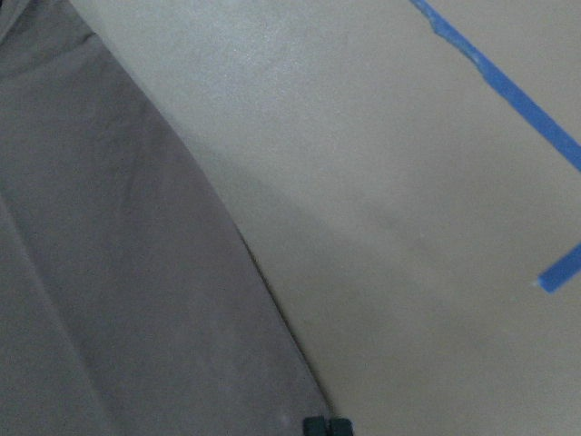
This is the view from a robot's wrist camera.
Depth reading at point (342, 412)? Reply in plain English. The estimated depth of point (342, 412) from the camera is 0.209 m.
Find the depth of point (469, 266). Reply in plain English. The depth of point (469, 266) is 0.212 m.
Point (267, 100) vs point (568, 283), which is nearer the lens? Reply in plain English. Between point (267, 100) and point (568, 283), the one that comes first in depth is point (568, 283).
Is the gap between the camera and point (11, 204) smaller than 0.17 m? no
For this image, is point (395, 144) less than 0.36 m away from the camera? yes
